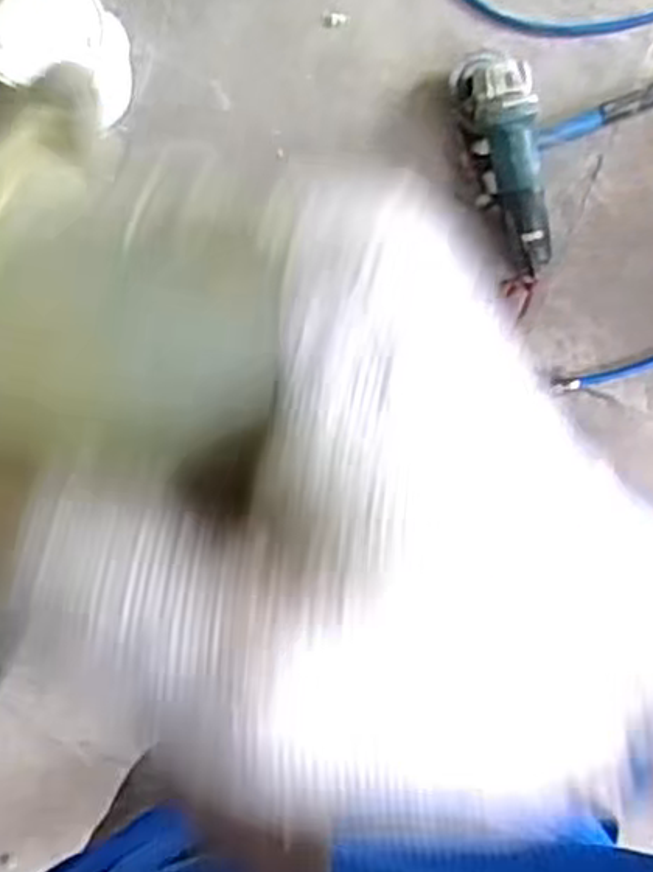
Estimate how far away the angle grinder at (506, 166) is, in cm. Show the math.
Opposite edges: (483, 52), (535, 279)
Real size ≈ 29.8 cm
Size in the image = √((535 - 483)² + (279 - 52)²) = 233 px
Focal length ≈ 1030 px
Depth = focal length · real size / size in the image = 1030 · 29.8 / 233 = 131.7 cm
